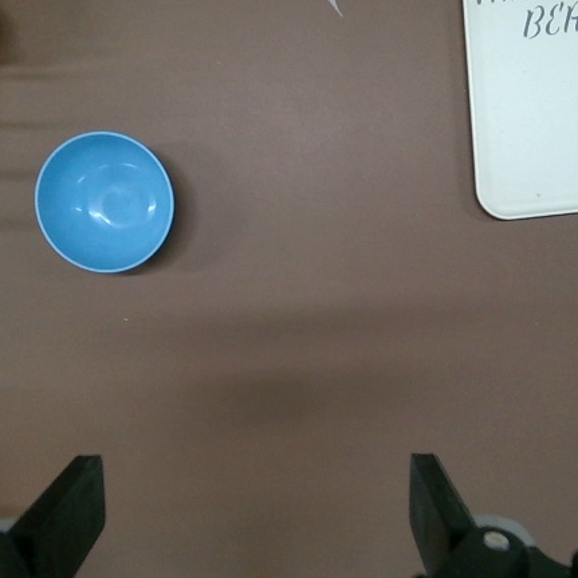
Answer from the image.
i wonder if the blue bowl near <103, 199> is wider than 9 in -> No
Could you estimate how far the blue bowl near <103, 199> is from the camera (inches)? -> Around 21.0 in
